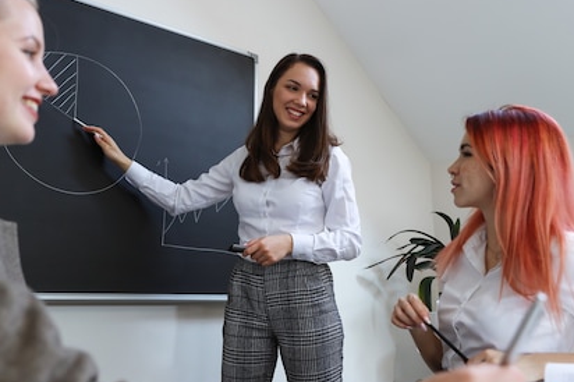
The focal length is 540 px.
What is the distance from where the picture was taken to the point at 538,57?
2.49m

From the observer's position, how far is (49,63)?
5.38ft

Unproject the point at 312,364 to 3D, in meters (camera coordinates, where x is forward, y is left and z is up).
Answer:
(1.59, -0.07, -0.51)

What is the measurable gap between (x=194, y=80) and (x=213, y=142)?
0.81 feet

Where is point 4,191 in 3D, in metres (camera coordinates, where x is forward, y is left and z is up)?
(1.50, 0.81, 0.00)

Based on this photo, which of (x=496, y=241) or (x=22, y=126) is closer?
(x=22, y=126)

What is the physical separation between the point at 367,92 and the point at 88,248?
179cm

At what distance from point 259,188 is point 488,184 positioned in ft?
2.29

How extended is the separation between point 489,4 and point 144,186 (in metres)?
1.72

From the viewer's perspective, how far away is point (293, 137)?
73.4 inches

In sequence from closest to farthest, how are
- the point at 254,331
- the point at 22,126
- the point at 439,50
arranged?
the point at 22,126
the point at 254,331
the point at 439,50

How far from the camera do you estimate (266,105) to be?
187 centimetres

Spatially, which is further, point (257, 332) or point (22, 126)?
point (257, 332)

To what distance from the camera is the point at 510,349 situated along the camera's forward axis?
496 mm

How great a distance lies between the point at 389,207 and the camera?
2.90 meters

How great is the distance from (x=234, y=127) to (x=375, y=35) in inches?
40.7

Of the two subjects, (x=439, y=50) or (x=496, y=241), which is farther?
(x=439, y=50)

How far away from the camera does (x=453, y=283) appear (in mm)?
1469

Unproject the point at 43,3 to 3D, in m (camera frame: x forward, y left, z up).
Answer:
(1.67, 0.77, 0.59)

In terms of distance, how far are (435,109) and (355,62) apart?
490mm

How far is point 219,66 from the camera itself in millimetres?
2141

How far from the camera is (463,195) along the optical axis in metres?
1.49

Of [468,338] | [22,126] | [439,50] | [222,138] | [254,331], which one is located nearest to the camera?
[22,126]
